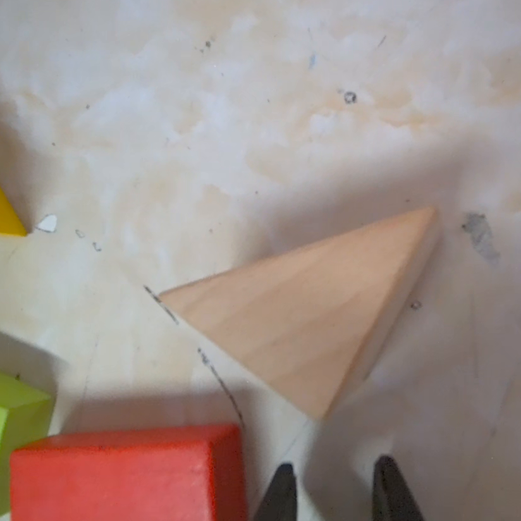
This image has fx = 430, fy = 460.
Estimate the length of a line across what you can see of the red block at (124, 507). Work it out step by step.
Physical size: about 6.0 cm
Opposite edges: (12, 511), (246, 504)
Apparent size = sqrt((246 - 12)^2 + (511 - 504)^2) = 234 px
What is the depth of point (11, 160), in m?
0.140
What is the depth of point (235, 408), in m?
0.110
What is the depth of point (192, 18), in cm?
12.5
